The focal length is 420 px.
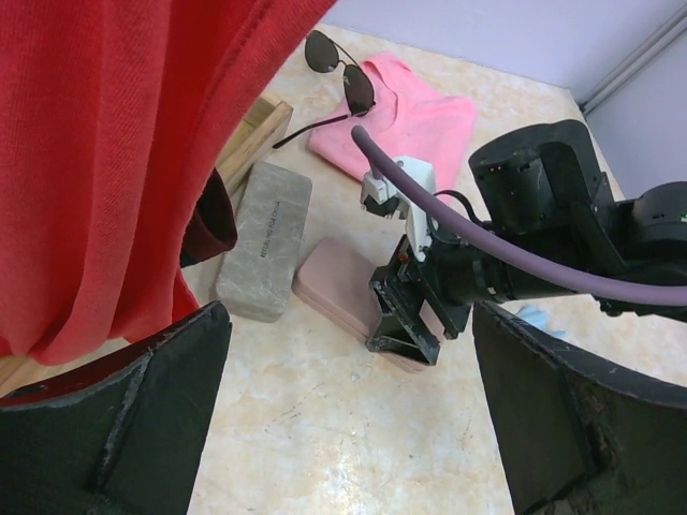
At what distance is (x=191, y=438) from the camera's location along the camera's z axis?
0.375 feet

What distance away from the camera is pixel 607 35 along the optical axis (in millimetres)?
758

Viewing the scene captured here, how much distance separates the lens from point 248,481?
33.3cm

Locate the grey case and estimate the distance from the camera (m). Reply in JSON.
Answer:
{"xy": [265, 238], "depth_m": 0.397}

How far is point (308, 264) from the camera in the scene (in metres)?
0.41

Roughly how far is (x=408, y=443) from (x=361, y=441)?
0.05 metres

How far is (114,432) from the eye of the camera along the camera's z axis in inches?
3.06

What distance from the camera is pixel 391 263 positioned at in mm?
327

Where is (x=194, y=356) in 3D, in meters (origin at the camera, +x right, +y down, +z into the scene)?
(-0.043, 0.028, 0.117)

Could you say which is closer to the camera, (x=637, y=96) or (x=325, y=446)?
(x=325, y=446)

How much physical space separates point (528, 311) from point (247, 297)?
35.7cm

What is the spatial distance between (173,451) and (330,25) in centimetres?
68.6

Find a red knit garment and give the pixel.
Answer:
[107,161]

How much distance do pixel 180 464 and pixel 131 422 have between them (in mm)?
31

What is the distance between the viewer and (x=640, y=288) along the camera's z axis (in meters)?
0.20

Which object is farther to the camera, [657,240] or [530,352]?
[657,240]

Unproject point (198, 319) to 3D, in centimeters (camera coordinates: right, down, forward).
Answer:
(-4.5, 1.8, 12.4)

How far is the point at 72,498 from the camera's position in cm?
7.0

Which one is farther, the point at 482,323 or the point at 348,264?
the point at 348,264
